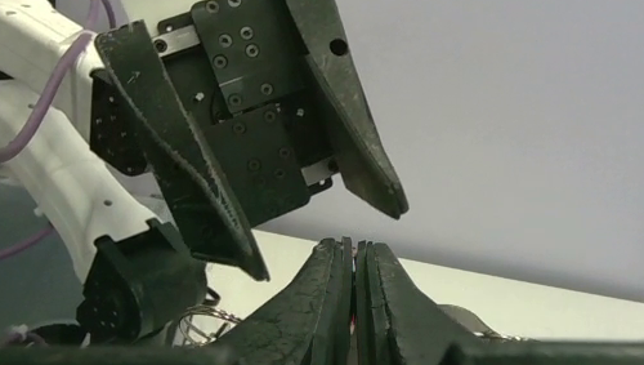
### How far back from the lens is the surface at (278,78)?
~25.2 cm

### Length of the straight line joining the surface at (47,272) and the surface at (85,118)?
~28.2 cm

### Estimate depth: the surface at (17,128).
~49.0 cm

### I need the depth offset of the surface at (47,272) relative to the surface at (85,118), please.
~21.1 cm

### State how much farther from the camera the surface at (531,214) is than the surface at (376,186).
~58.2 cm

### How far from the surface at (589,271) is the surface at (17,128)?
~77.6 cm

